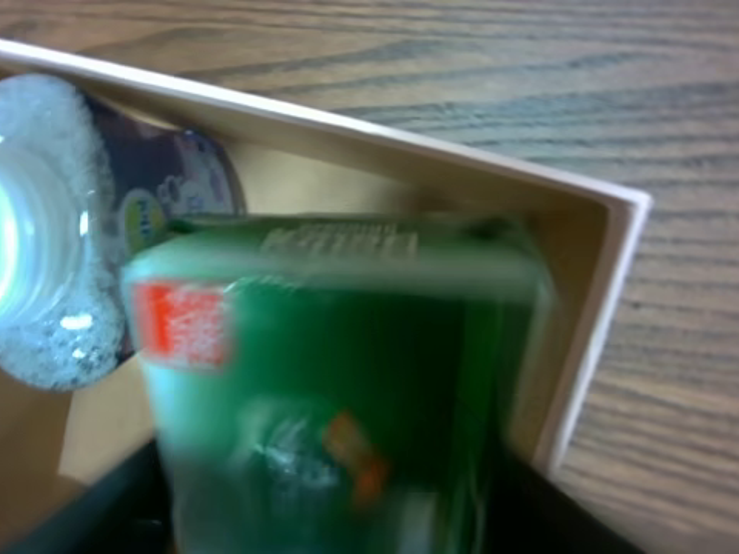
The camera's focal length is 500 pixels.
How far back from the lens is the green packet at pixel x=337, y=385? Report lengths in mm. 61 millimetres
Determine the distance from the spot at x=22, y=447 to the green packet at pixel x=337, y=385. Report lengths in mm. 220 millimetres
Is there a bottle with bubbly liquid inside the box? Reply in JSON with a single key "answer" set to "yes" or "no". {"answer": "yes"}
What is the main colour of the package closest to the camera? The package is mainly green.
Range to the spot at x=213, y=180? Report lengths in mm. 183 millimetres
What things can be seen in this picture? There is a package, a bottle with bubbly liquid, an open box holding them, dark gripper parts at the bottom edge, and a wood-grain surface.
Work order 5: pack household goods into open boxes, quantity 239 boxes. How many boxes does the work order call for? 239 boxes
